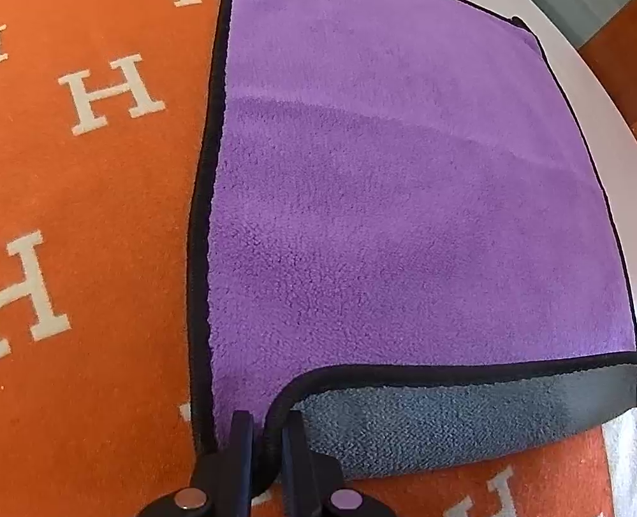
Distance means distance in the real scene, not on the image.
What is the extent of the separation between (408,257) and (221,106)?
107 mm

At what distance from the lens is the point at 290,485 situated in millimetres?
78

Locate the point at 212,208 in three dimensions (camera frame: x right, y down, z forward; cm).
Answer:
(-4.1, -2.0, 15.0)

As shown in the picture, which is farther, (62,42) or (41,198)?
(62,42)

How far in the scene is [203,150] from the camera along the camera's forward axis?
16.0cm

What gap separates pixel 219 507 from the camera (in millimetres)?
67

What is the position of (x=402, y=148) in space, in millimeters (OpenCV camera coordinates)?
(43, -56, 189)

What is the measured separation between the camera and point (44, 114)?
0.487 ft

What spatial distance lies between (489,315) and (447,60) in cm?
17.2

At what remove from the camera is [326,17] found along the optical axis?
21.3cm

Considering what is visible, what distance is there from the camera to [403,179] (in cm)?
18.2

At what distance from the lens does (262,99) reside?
176mm

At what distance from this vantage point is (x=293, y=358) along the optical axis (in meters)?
0.138

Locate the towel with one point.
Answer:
[401,198]

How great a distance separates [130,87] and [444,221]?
16.3 centimetres

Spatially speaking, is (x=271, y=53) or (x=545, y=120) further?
(x=545, y=120)

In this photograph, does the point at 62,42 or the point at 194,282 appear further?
the point at 62,42

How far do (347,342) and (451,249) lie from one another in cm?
7.0
